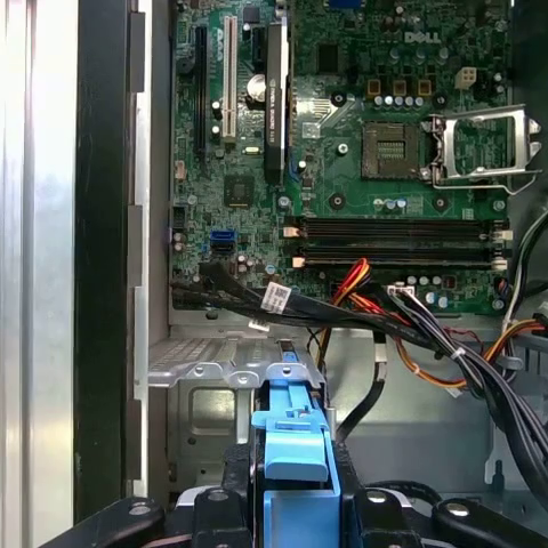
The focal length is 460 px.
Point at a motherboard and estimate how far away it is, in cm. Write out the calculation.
Location: (312, 103)
Edges: (172, 156), (514, 156)
Apparent size = 514 - 172 = 342 px
Real size ~ 24.1 cm
Depth = focal length * real size / apparent size = 460 * 24.1 / 342 = 32.4 cm
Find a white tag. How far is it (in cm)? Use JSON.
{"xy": [276, 297], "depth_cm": 25.6}
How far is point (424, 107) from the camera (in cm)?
32.7
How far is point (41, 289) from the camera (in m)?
0.344
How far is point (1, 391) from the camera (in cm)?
34.5
